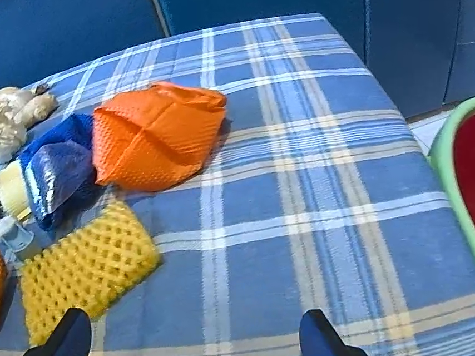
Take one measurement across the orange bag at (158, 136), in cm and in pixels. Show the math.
Physical size ≈ 7.9 cm
Endpoints: (93, 131), (214, 141)
Size in pixels = √((214 - 93)² + (141 - 131)²) = 121 px
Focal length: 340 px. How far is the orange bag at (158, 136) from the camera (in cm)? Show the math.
Distance = focal length · physical size / size in pixels = 340 · 7.9 / 121 = 22.2 cm
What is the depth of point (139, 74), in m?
0.340
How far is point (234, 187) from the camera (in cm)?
21.1
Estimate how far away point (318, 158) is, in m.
0.209
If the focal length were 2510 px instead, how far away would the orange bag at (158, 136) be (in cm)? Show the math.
Distance = focal length · physical size / size in pixels = 2510 · 7.9 / 121 = 163.9 cm
